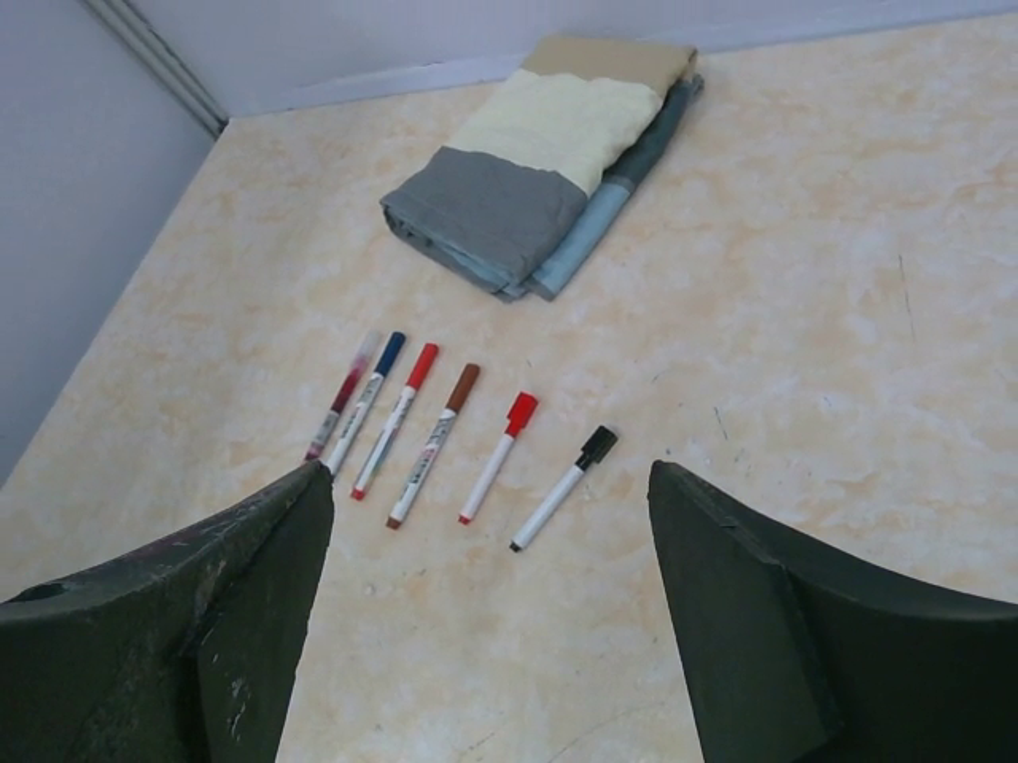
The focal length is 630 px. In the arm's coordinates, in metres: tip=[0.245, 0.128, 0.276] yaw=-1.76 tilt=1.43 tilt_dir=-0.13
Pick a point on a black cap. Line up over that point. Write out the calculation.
Black cap: at (595, 449)
Where the gripper would land: (666, 644)
Gap right in the image ≈ -0.030 m
Gap up in the image ≈ 0.126 m
Image right, in the arm's axes = (cos(yaw), sin(yaw)) = (cos(-1.76), sin(-1.76)) = (-0.188, -0.982)
Image up, in the arm's axes = (-sin(yaw), cos(yaw)) = (0.982, -0.188)
Move = gap right × image right + gap up × image up = -0.030 × (-0.188, -0.982) + 0.126 × (0.982, -0.188) = (0.129, 0.006) m
New position = tip + move = (0.245, 0.128) + (0.129, 0.006) = (0.374, 0.134) m
Distance to move = √(0.129² + 0.006²) = 0.129 m
Lined up before moving (within 0.02 m)? 0.129 ≥ 0.02, so no
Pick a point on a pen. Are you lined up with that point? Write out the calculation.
Pen: at (471, 369)
Where the gripper would land: (666, 644)
Gap right in the image ≈ -0.125 m
Gap up in the image ≈ 0.210 m
Image right, in the arm's axes = (cos(yaw), sin(yaw)) = (cos(-1.76), sin(-1.76)) = (-0.188, -0.982)
Image up, in the arm's axes = (-sin(yaw), cos(yaw)) = (0.982, -0.188)
Move = gap right × image right + gap up × image up = -0.125 × (-0.188, -0.982) + 0.210 × (0.982, -0.188) = (0.230, 0.083) m
New position = tip + move = (0.245, 0.128) + (0.230, 0.083) = (0.475, 0.211) m
Distance to move = √(0.230² + 0.083²) = 0.245 m
Lined up (within 0.02 m)? 0.245 ≥ 0.02, so no
